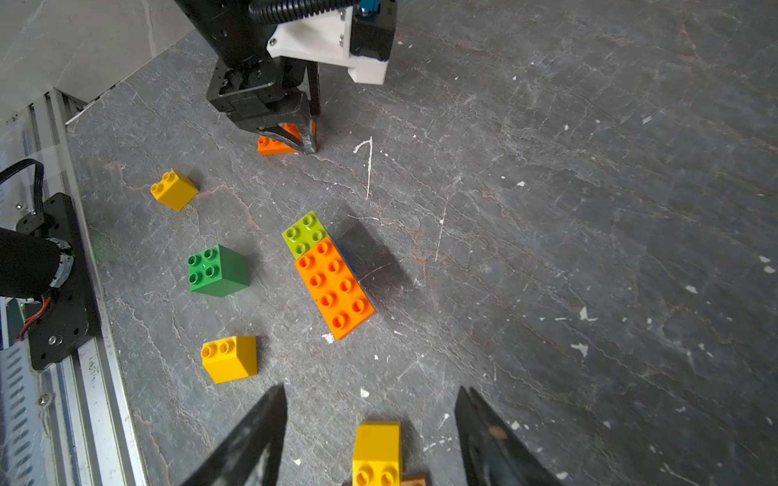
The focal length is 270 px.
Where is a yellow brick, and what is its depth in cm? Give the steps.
Pixel: (376, 450)
Edges: (353, 453), (401, 453)
Size in pixels = 401 - 353 = 48 px
True size ≈ 3.3 cm
Depth = focal length * true size / size in pixels = 270 * 3.3 / 48 = 18.6 cm
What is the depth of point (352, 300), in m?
0.188
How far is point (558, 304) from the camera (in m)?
0.218
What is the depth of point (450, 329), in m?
0.227
